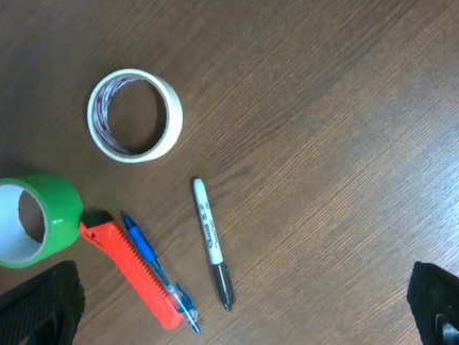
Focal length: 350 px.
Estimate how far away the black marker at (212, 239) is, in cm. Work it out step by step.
Real size ≈ 13.7 cm
Edges: (197, 178), (230, 309)
Apparent size = √((230 − 197)² + (309 − 178)²) = 135 px
Depth = focal length × real size ÷ apparent size = 350 × 13.7 ÷ 135 = 35.5 cm
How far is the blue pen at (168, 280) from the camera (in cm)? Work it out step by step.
Real size ≈ 14.3 cm
Edges: (121, 211), (198, 323)
Apparent size = √((198 − 121)² + (323 − 211)²) = 136 px
Depth = focal length × real size ÷ apparent size = 350 × 14.3 ÷ 136 = 36.8 cm
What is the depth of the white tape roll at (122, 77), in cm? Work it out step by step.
Real size ≈ 9.4 cm
Edges: (87, 115), (182, 115)
Apparent size = 182 − 87 = 95 px
Depth = focal length × real size ÷ apparent size = 350 × 9.4 ÷ 95 = 34.6 cm
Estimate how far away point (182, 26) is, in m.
0.35
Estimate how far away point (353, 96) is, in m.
0.33
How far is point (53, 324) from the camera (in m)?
0.08
